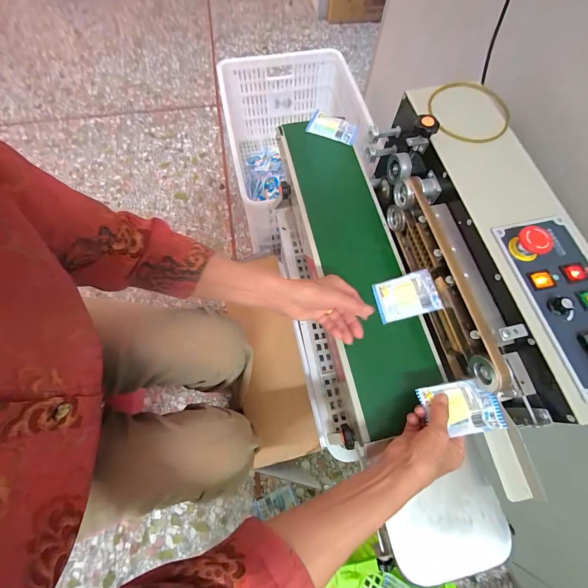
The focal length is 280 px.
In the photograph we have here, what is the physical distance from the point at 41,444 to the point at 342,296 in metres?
0.33

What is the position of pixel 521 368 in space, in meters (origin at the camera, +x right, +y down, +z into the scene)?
(0.291, 0.096, 0.362)

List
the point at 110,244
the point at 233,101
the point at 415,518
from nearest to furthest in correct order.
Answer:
the point at 110,244 → the point at 415,518 → the point at 233,101

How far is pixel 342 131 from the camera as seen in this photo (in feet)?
1.97

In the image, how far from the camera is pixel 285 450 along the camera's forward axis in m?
0.52

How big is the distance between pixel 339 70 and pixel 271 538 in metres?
1.21

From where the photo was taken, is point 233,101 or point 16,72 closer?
point 233,101

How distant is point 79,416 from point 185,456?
0.405 ft

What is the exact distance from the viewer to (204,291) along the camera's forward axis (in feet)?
1.22

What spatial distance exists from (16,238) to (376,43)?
174.0cm

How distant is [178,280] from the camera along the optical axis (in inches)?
14.21

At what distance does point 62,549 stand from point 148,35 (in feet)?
6.32

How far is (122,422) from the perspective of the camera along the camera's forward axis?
41.2 cm

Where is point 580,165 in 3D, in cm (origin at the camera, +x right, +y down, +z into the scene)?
(94.7, -42.4, 93.1)

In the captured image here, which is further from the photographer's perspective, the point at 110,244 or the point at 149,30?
the point at 149,30

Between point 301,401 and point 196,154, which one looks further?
point 196,154

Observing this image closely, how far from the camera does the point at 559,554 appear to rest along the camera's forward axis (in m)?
0.56

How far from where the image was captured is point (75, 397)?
0.848ft

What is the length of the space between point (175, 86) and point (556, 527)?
73.52 inches

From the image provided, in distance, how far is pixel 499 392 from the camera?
0.37 meters

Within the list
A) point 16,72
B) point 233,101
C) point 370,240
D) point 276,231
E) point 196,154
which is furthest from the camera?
point 16,72

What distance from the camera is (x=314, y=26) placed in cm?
143.9

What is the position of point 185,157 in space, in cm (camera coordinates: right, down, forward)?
(-44.1, -55.4, 114.7)
